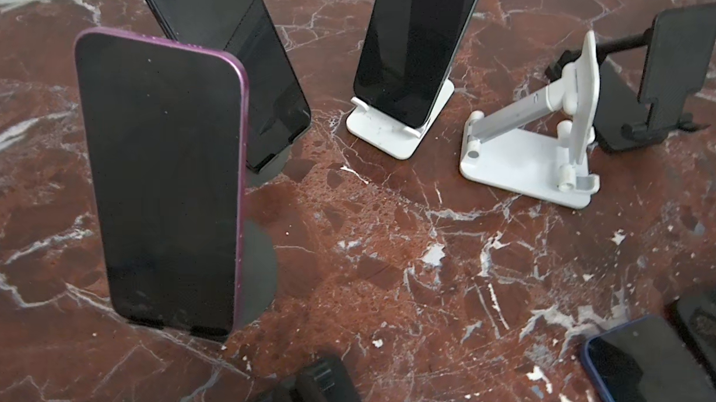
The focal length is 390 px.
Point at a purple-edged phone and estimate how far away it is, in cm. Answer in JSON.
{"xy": [165, 93], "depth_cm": 16.3}
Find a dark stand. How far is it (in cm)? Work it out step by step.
Position in the image: (635, 117)
Endpoints: (655, 143), (660, 12)
Size in the image = sqrt((660 - 655)**2 + (143 - 12)**2) = 131 px
True size ~ 10.6 cm
Distance = focal length * true size / size in the image = 390 * 10.6 / 131 = 31.6 cm
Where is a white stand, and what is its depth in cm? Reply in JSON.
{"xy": [530, 164], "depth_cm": 34.2}
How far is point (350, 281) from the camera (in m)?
0.285
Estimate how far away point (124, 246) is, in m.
0.200
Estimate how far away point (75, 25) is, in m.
0.398
